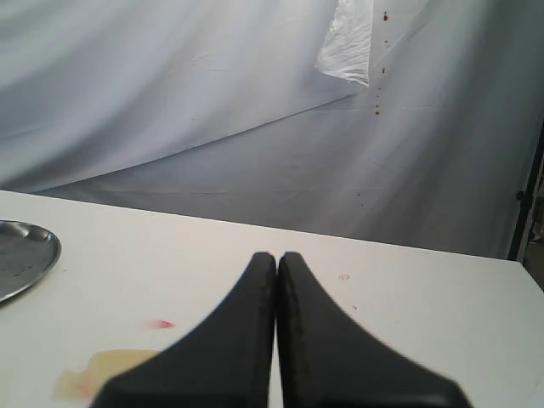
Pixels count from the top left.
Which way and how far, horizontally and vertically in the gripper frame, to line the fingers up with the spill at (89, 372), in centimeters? 14.9 centimeters to the left, 19.2 centimeters down
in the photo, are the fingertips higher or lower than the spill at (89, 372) higher
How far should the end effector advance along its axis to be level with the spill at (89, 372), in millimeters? 175 millimeters
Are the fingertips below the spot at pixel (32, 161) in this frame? yes
